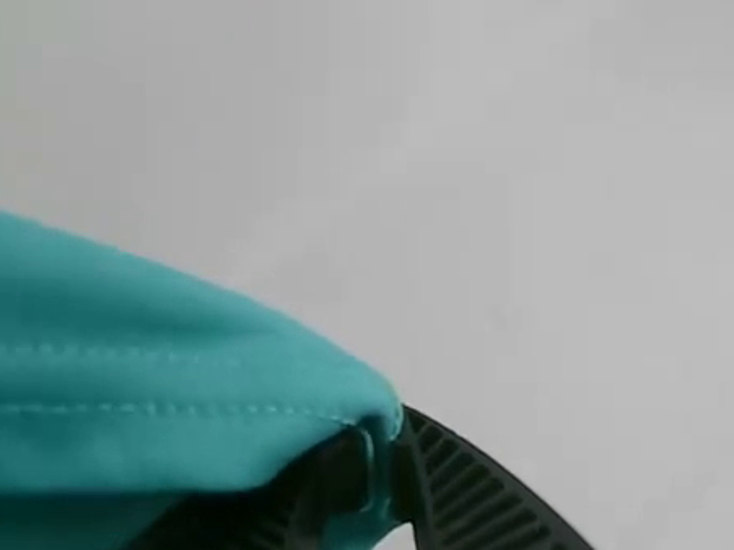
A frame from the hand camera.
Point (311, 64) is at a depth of 60.0 cm.
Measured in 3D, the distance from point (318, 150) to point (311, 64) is 6.9 cm.
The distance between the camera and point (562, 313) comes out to 62.5 cm.
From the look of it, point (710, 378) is 63.0 cm from the camera.
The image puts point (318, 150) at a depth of 61.2 cm.
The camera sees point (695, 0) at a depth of 62.5 cm.
